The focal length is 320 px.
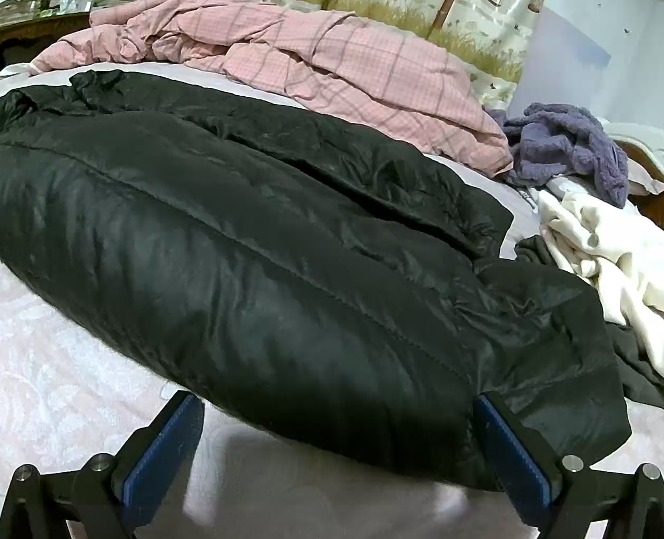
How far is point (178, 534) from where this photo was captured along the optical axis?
0.066m

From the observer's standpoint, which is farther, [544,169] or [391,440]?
[544,169]

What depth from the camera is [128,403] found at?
0.313 feet

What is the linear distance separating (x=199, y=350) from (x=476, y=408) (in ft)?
0.300

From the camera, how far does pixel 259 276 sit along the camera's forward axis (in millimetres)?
92

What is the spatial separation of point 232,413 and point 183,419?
2.1 cm

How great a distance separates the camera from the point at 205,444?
93 mm

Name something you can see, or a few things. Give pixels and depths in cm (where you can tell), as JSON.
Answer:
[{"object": "cream garment", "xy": [642, 282]}, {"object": "black puffer coat", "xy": [243, 272], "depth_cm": 9.2}, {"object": "pale pink sheet", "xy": [42, 382]}, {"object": "rumpled pink checked quilt", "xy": [338, 61], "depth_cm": 59.8}]

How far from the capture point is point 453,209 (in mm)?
262

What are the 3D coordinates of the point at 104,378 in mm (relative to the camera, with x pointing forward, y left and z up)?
(97, 89, -40)

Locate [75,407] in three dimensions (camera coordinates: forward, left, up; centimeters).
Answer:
(8.4, 9.7, -4.8)

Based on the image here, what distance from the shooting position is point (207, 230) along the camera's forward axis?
0.094 meters

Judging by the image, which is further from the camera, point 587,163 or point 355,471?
point 587,163

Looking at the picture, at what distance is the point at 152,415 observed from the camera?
9.6cm

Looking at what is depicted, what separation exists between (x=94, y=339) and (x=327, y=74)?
0.693 meters

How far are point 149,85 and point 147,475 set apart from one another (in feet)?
1.217

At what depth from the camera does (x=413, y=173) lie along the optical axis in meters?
0.258

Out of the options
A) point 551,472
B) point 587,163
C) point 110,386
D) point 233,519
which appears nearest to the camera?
point 551,472
